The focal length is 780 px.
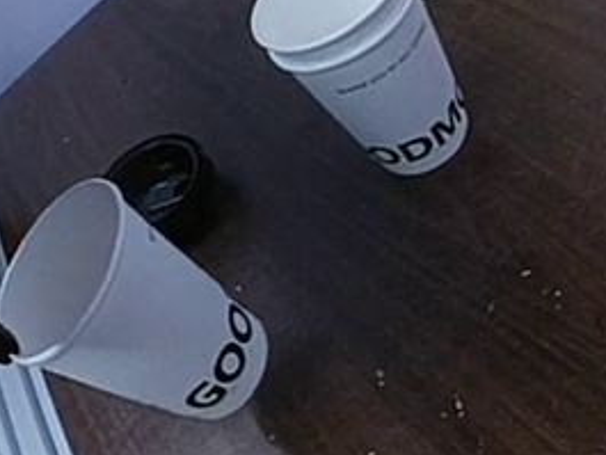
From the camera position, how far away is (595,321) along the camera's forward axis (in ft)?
1.134

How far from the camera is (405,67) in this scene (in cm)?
38.9

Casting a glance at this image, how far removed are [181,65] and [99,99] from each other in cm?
9.9

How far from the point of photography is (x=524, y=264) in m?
0.384

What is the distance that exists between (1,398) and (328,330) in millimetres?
275

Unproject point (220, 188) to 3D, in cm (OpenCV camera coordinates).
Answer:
(-5.8, -2.7, 54.3)

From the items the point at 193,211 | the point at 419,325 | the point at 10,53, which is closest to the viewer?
the point at 419,325

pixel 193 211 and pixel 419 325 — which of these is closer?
pixel 419 325

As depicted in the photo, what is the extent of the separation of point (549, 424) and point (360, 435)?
0.097 metres

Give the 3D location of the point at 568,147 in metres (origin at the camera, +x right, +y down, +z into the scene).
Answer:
(0.145, -0.043, 0.408)

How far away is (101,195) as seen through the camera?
338mm

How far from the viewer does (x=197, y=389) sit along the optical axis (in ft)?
1.174

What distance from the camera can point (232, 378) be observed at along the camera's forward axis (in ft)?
1.210

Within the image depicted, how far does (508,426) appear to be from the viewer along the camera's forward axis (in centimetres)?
34.2

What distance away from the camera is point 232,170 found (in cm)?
54.8

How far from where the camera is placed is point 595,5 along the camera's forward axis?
0.454 meters

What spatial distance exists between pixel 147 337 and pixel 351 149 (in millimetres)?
216

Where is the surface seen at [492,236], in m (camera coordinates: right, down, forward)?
(0.100, 0.006, 0.404)

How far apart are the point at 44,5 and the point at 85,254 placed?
627 millimetres

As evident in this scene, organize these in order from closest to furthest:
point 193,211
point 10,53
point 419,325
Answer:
1. point 419,325
2. point 193,211
3. point 10,53

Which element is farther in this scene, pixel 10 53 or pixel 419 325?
pixel 10 53

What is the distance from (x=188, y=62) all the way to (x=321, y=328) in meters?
0.325
